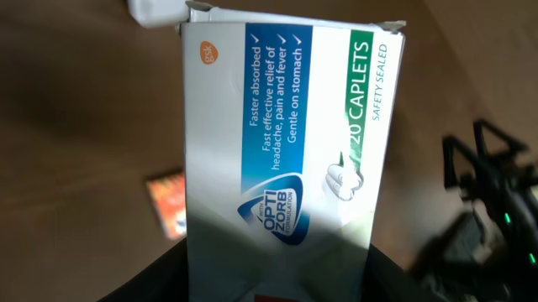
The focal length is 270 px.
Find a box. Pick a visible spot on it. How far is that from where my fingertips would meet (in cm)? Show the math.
Where the fingertips would meet: pixel (268, 247), depth ~ 9.5 cm
Box: pixel (290, 76), depth ~ 6.6 cm
Ahead = object depth - fingertip depth = 6.6 - 9.5 = -2.9 cm
Right of the fingertips ~ 0.6 cm
Down from the fingertips ~ -5.2 cm
Distance = sqrt(ahead**2 + right**2 + down**2) = sqrt((-2.9)**2 + 0.6**2 + (-5.2)**2) = 6.0 cm
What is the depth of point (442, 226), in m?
0.578
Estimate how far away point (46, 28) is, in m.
0.358
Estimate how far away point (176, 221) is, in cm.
33.6
